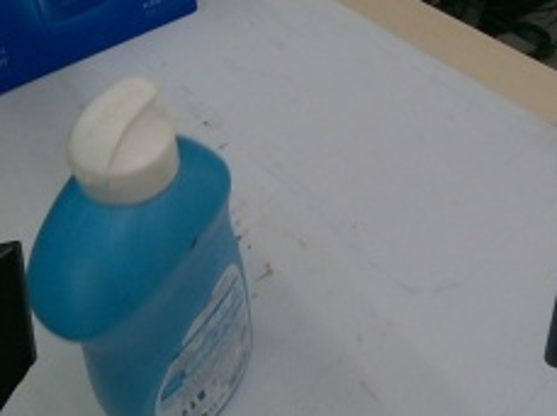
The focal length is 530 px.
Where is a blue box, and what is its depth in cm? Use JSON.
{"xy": [23, 3], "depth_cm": 44.0}
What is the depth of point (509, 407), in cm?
28.5
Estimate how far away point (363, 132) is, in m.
0.423
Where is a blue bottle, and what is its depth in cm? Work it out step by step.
Position in the image: (139, 288)
Edge pixels: (55, 332), (227, 209)
Span in pixels = sqrt((227 - 55)^2 + (332 - 209)^2) = 211 px
True span ≈ 7.3 cm
Depth = focal length * true span / span in pixels = 530 * 7.3 / 211 = 18.3 cm
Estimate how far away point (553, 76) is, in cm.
47.9
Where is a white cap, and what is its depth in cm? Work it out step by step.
Position in the image: (125, 159)
Edge pixels: (71, 169), (171, 123)
Span in pixels = sqrt((171 - 71)^2 + (169 - 123)^2) = 110 px
True span ≈ 3.5 cm
Depth = focal length * true span / span in pixels = 530 * 3.5 / 110 = 16.9 cm
